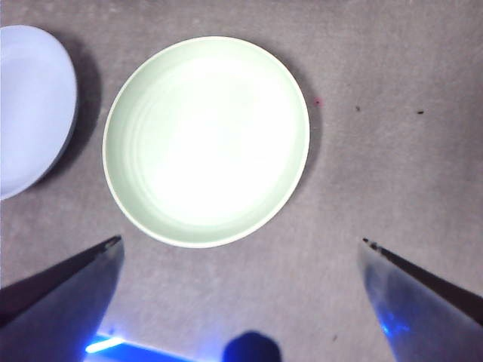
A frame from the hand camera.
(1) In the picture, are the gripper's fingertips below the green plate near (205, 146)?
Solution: Yes.
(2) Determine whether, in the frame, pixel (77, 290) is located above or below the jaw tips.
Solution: Below.
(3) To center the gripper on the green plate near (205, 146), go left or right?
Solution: Left.
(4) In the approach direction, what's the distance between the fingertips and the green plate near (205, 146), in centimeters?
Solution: 21.4 centimeters.
